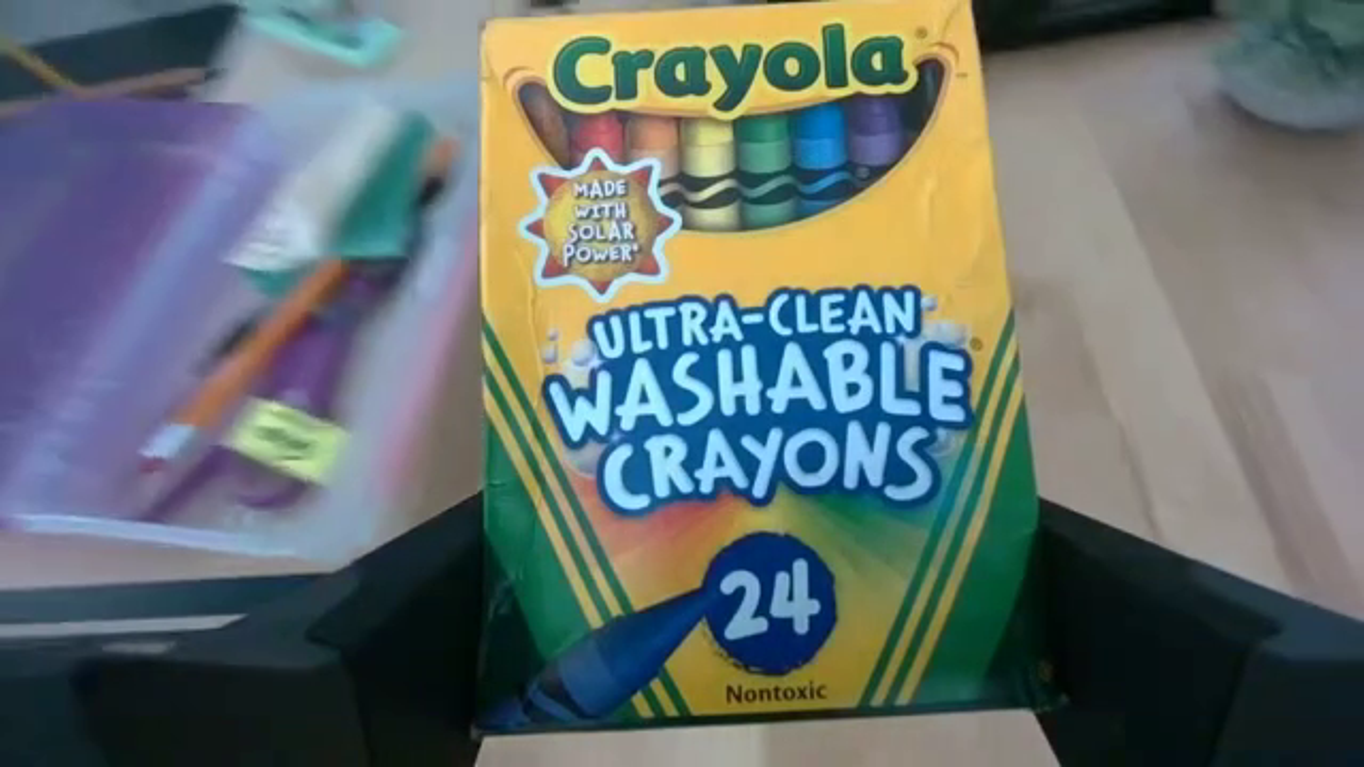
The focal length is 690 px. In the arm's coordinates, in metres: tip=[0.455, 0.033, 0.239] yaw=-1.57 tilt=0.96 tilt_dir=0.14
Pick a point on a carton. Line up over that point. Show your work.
Carton: pixel (744, 365)
Where the gripper would land: (751, 510)
Offset right in the image ≈ 0.003 m
Offset up in the image ≈ 0.006 m
Image right, in the arm's axes = (cos(yaw), sin(yaw)) = (cos(-1.57), sin(-1.57)) = (0.001, -1.000)
Image up, in the arm's axes = (-sin(yaw), cos(yaw)) = (1.000, 0.001)
Move = offset right × image right + offset up × image up = 0.003 × (0.001, -1.000) + 0.006 × (1.000, 0.001) = (0.006, -0.003) m
Target = tip + move = (0.455, 0.033) + (0.006, -0.003) = (0.461, 0.030) m
Distance to move = √(0.006² + (-0.003)²) = 0.007 m
Lined up to begin with (within 0.02 m)? 0.007 < 0.02, so yes
